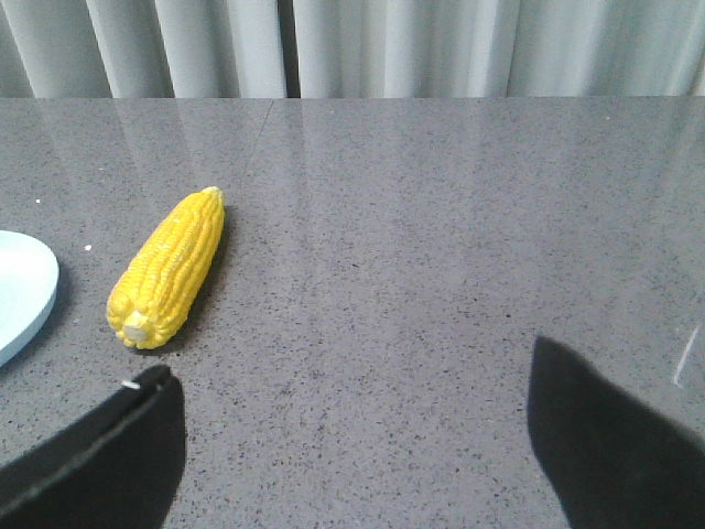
(1) If you use the corn as a reference, is the plate at column 28, row 261 on the left or the right in the photo?
A. left
B. right
Solution: A
(2) Quick check: if the gripper pushes 30 centimeters straight ahead, do the fingertips go beyond the corn?
A. No
B. Yes
Solution: B
